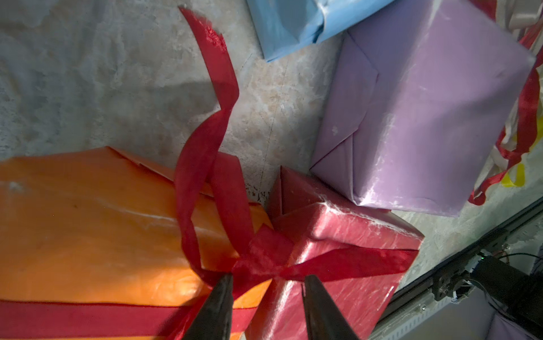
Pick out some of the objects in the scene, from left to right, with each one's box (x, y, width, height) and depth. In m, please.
orange gift box: [0, 148, 270, 192], 0.085 m
red ribbon: [0, 300, 256, 39], 0.089 m
red gift box: [246, 167, 178, 173], 0.133 m
blue gift box: [247, 0, 146, 61], 0.119 m
purple gift box: [311, 0, 224, 216], 0.124 m

